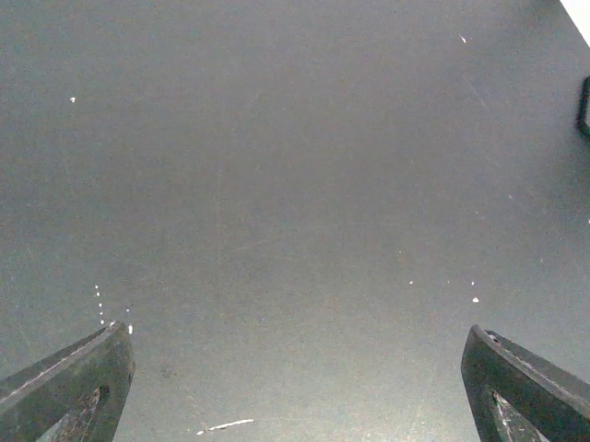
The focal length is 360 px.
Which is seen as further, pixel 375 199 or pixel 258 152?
pixel 375 199

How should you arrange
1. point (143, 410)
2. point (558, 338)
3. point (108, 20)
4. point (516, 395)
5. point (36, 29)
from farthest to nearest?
point (558, 338) → point (108, 20) → point (36, 29) → point (143, 410) → point (516, 395)

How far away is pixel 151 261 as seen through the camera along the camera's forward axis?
289 mm

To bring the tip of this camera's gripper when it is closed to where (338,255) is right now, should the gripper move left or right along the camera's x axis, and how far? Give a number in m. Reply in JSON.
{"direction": "right", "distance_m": 0.039}

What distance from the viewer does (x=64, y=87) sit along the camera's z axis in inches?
12.26

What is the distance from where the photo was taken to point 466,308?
37.3 cm

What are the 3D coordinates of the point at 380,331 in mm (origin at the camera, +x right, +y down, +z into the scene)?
(77, 99, 332)

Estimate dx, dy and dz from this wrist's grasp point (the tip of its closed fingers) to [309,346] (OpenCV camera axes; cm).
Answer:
(1.0, 7.1, 21.2)

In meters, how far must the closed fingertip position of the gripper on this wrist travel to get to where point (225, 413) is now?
0.21

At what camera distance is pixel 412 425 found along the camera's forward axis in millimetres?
314

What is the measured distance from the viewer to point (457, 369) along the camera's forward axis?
346 millimetres

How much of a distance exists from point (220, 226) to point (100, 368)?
238mm

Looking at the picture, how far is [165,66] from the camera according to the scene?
0.35m

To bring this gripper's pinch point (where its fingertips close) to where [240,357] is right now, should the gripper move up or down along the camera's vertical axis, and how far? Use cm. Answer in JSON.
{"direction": "down", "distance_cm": 7.3}

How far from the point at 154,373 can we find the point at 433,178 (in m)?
0.34

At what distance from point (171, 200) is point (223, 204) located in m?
0.04

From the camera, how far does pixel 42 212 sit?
27.5 cm

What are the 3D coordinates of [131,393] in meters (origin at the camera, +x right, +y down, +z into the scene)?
(-0.117, 0.121, 0.256)

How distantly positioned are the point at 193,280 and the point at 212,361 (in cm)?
6.5

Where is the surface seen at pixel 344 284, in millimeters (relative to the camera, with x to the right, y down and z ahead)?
(44, 56, 336)

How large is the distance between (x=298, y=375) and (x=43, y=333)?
19.0 centimetres

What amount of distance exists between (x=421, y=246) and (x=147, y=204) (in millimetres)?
269

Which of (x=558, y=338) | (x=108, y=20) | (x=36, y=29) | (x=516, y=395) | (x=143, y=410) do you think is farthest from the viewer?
(x=558, y=338)

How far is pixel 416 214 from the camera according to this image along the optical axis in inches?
15.39

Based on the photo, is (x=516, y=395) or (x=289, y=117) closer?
(x=516, y=395)

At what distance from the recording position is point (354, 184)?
14.82 inches

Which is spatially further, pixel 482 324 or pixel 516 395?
pixel 482 324
